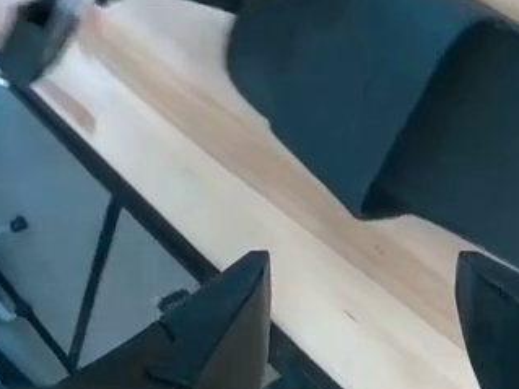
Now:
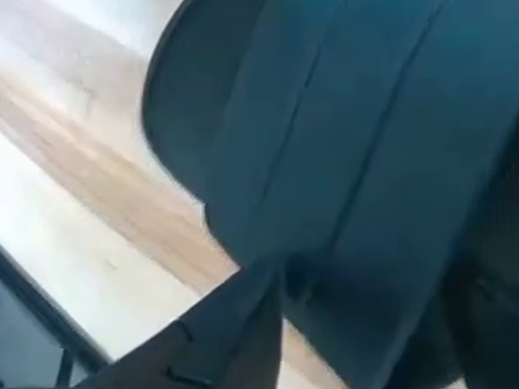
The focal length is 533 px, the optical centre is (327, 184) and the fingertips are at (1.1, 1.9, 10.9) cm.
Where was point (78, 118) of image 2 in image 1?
[175, 65]
